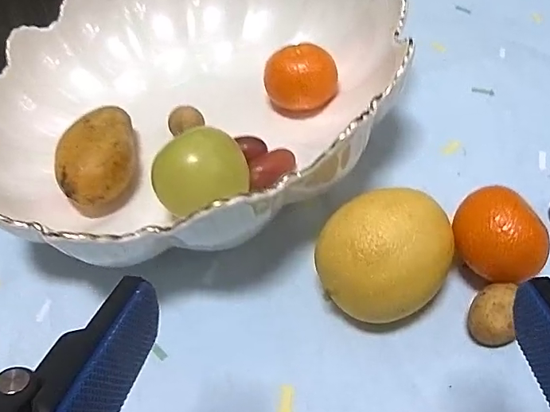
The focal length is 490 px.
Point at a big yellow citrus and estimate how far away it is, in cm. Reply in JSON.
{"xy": [384, 254], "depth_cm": 17.9}
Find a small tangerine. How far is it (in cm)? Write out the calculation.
Location: (301, 77)
Edges: (265, 87), (338, 72)
Apparent size = sqrt((338 - 265)**2 + (87 - 72)**2) = 75 px
Physical size ~ 4.4 cm
Distance from the camera = focal length * physical size / apparent size = 490 * 4.4 / 75 = 28.7 cm
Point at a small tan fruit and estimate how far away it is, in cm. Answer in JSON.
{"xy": [490, 314], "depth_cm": 18.2}
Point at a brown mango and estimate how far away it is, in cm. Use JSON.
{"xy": [96, 155], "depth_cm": 23.6}
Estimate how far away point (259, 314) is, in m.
0.212
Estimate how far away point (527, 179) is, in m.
0.255
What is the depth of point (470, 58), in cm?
34.2
